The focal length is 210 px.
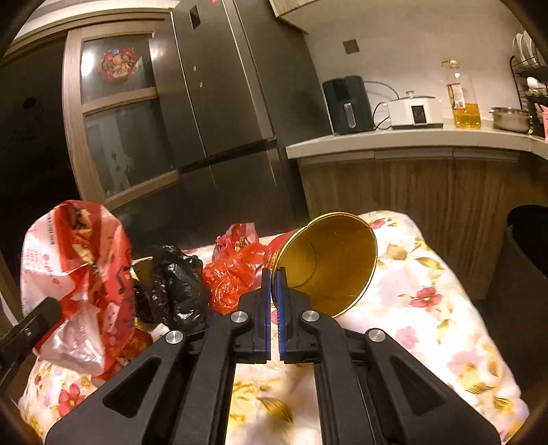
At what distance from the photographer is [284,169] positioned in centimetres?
82.3

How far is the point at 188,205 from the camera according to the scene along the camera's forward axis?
4.177 ft

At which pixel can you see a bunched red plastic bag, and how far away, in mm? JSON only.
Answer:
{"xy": [233, 274], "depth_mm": 228}

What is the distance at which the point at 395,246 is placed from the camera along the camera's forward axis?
306 mm

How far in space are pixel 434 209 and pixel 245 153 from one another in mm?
749

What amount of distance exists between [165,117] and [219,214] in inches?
26.89

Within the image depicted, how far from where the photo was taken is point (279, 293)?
9.6cm

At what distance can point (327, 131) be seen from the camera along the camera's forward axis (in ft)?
3.720

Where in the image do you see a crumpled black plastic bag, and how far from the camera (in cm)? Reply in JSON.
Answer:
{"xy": [174, 284], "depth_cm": 18.9}

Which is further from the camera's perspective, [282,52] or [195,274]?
[282,52]

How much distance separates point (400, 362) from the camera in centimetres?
4.9

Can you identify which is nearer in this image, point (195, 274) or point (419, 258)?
point (195, 274)

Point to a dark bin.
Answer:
[527,246]

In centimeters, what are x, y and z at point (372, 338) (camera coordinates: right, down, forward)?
(3.6, 4.2, 6.2)

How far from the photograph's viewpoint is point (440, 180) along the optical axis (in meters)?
0.530

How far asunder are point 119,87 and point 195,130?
692 mm

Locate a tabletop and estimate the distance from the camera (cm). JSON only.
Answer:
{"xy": [445, 291], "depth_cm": 18.5}

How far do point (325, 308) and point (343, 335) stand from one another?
7.5cm

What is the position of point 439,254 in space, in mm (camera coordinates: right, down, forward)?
(649, 121, 625)

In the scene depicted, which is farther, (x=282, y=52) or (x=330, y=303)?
(x=282, y=52)

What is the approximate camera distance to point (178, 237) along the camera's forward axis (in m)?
1.291
